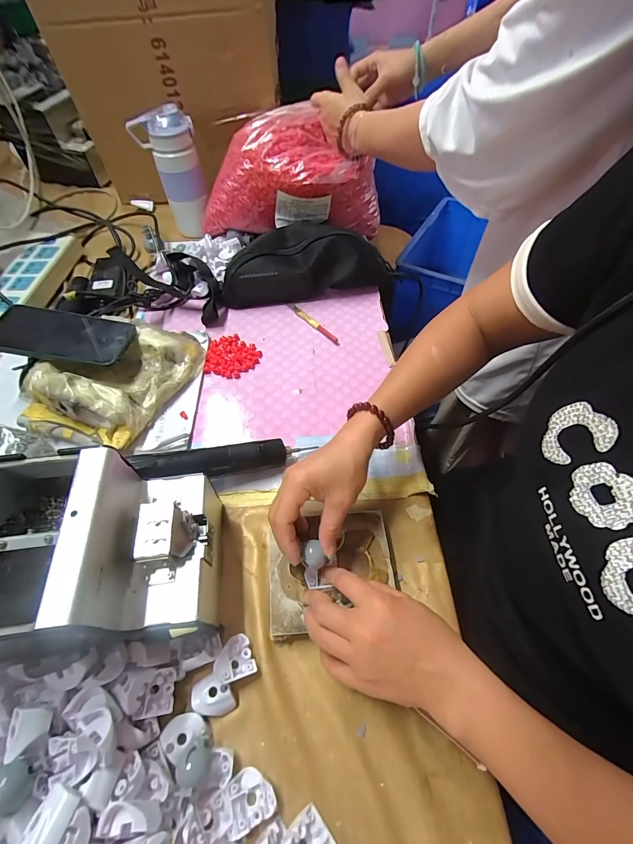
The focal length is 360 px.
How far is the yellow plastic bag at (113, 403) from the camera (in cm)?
46.9
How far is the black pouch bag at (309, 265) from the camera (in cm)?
57.4
